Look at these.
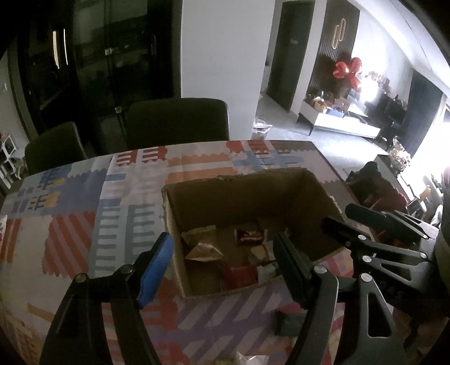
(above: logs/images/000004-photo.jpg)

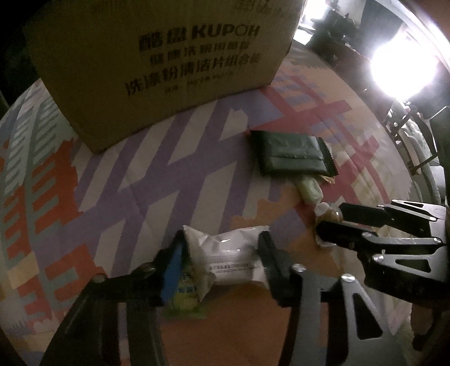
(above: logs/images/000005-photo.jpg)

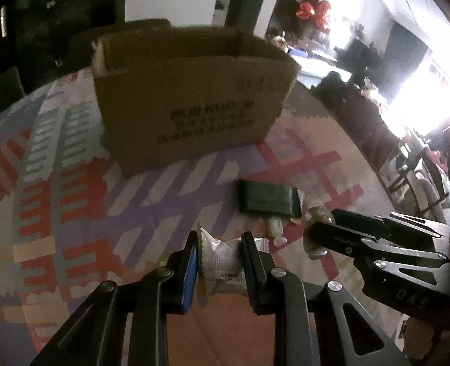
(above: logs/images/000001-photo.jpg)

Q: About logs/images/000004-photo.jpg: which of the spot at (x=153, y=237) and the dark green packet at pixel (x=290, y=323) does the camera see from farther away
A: the spot at (x=153, y=237)
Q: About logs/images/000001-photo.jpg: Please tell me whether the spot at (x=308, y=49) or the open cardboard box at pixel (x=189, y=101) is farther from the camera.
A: the spot at (x=308, y=49)
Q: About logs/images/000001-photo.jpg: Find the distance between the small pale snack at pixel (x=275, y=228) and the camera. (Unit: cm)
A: 22.1cm
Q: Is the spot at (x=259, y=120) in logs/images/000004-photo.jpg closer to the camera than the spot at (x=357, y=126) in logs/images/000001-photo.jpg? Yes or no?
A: no
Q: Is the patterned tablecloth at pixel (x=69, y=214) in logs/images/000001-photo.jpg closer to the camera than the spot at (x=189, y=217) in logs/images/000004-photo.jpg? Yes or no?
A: yes
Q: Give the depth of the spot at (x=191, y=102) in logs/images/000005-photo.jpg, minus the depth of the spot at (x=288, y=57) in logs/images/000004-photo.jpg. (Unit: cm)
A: -197.3cm
